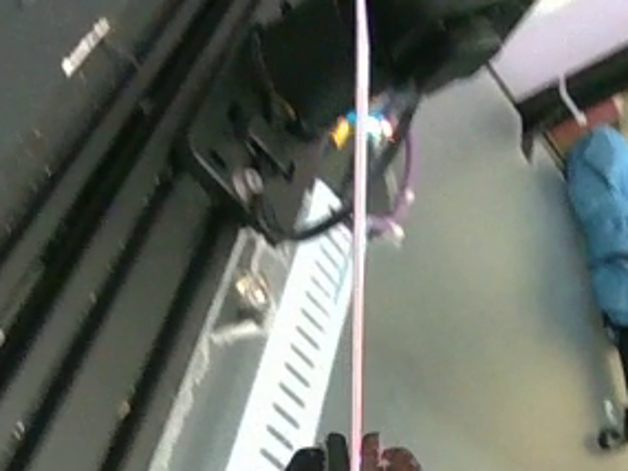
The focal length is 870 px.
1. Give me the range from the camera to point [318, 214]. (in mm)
437 millimetres from the camera.
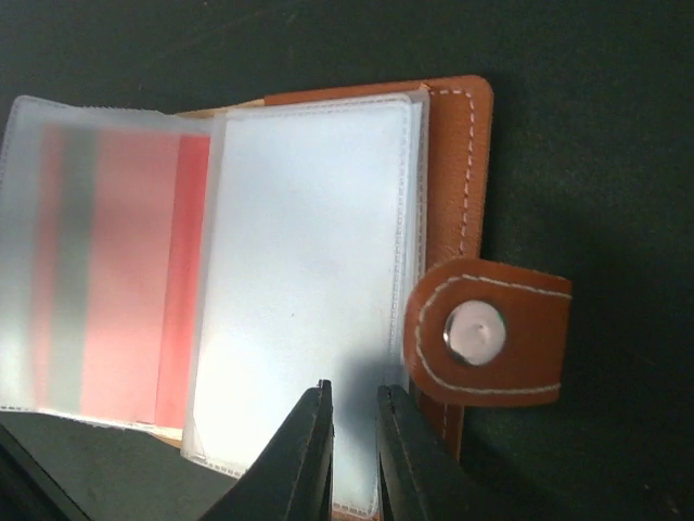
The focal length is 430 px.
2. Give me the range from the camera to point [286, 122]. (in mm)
111 millimetres from the camera.
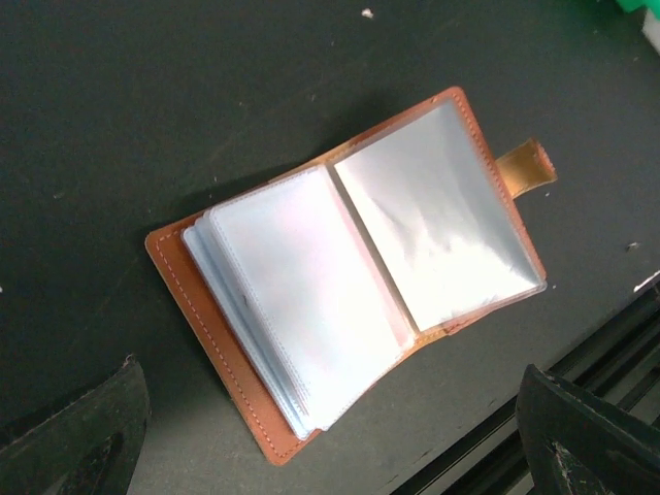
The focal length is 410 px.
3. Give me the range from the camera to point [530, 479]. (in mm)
220 millimetres from the camera.
